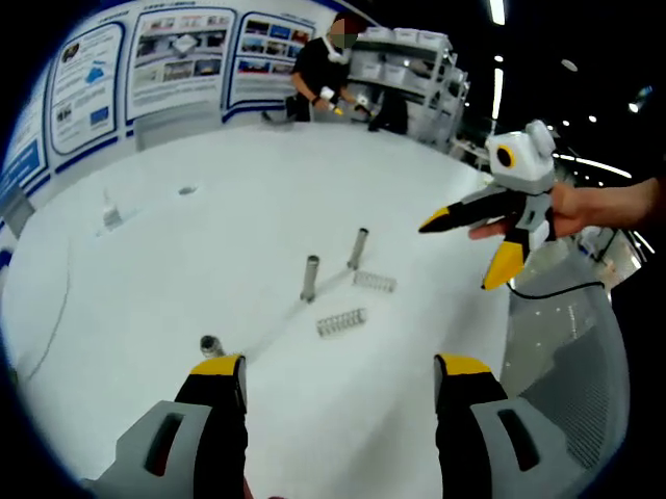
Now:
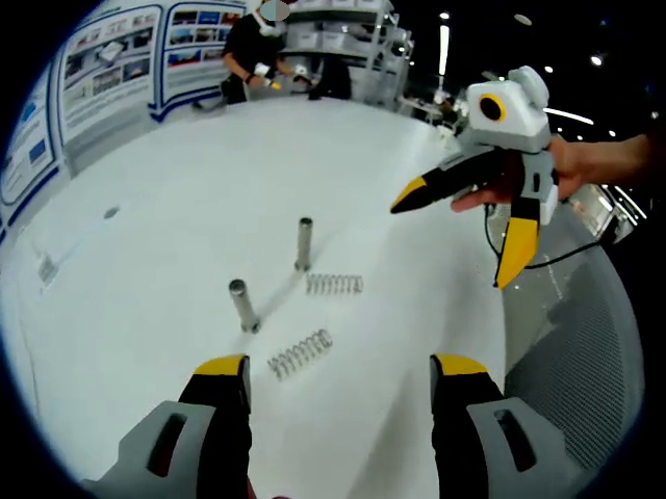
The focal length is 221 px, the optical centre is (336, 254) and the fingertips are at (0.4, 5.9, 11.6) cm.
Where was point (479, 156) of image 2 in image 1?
[493, 195]
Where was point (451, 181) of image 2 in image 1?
[469, 213]
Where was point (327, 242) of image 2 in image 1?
[376, 251]
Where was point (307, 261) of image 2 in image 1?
[357, 262]
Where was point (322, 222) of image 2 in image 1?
[372, 237]
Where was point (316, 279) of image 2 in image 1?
[362, 275]
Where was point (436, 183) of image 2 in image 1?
[457, 213]
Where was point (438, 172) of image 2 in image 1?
[460, 205]
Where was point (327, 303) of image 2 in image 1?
[367, 294]
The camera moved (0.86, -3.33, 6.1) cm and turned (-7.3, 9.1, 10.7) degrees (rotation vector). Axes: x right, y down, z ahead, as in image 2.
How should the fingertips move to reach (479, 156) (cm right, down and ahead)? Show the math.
Match in image 1: (493, 195)
Lens distortion: too large to triangulate
Depth by eye: about 16.4 cm
Right of the camera: about 13.6 cm
Down from the camera: about -9.4 cm
From the fingertips = (right, down, depth) - fingertips = (13.6, -9.4, 16.4) - (0.4, 5.9, 11.6) = (13.2, -15.3, 4.8) cm
Between the fingers? no
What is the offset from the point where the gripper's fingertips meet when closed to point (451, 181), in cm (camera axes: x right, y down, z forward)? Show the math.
Match in image 1: (469, 213)
Lens distortion: too large to triangulate
Depth by eye: about 18.7 cm
Right of the camera: about 11.2 cm
Down from the camera: about -7.1 cm
From the fingertips = (right, down, depth) - fingertips = (11.2, -7.1, 18.7) - (0.4, 5.9, 11.6) = (10.8, -13.0, 7.1) cm
Between the fingers? no
